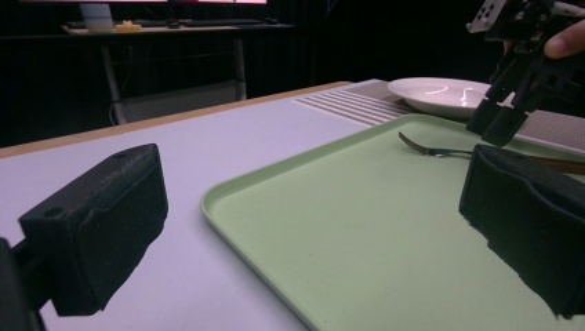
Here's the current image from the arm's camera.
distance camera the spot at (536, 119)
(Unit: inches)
20.0 in.
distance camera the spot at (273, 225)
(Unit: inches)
9.8 in.
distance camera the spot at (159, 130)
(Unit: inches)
17.5 in.
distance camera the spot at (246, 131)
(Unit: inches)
17.4 in.
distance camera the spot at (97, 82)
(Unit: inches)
59.9 in.
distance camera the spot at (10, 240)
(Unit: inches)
9.1 in.
